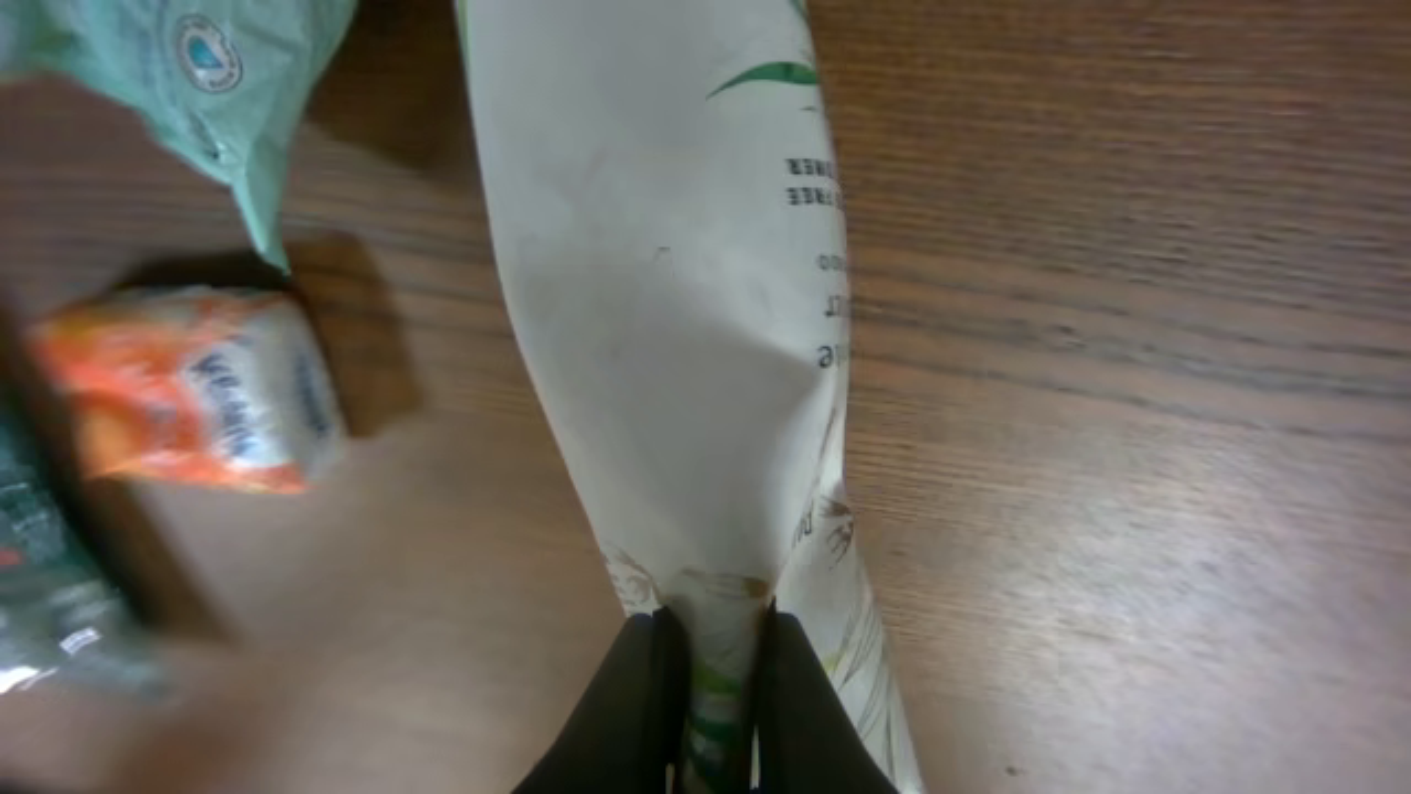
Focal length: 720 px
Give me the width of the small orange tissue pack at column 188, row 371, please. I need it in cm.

About 7.5 centimeters.

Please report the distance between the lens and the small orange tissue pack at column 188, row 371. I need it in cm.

Maybe 18.4 centimeters.

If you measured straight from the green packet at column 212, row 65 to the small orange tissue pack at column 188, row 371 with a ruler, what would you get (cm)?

The distance is about 7.9 centimeters.

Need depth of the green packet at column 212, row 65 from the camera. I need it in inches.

It's roughly 5.8 inches from the lens.

